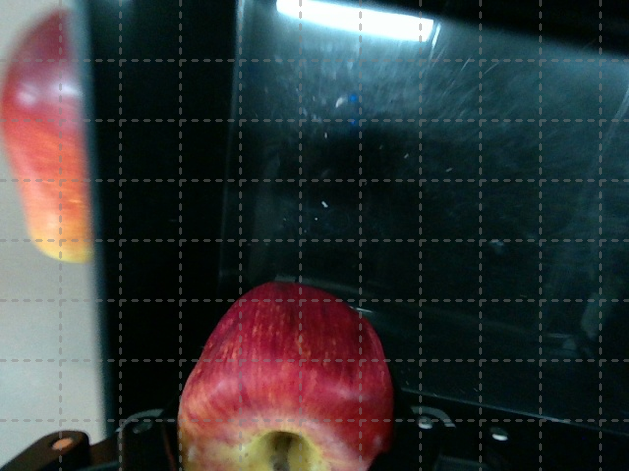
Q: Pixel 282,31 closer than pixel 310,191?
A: Yes.
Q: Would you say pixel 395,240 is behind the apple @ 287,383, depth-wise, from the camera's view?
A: Yes.
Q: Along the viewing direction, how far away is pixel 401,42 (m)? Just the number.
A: 0.170
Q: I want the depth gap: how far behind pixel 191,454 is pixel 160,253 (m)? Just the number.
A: 0.044
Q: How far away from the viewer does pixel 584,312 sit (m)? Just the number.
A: 0.210
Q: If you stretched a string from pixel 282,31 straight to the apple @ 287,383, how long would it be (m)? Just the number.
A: 0.150
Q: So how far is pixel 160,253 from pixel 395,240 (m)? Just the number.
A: 0.118
